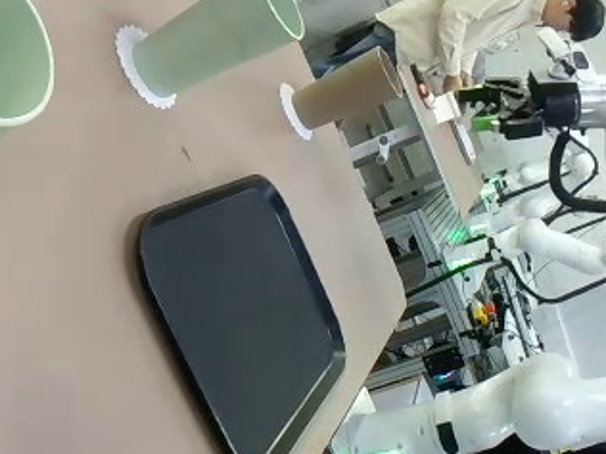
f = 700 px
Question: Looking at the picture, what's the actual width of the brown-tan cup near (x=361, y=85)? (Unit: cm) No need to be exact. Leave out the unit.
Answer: 7

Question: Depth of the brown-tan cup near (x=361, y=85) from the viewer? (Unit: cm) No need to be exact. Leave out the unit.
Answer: 101

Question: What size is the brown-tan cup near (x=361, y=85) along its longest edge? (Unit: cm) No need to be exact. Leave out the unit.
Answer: 16

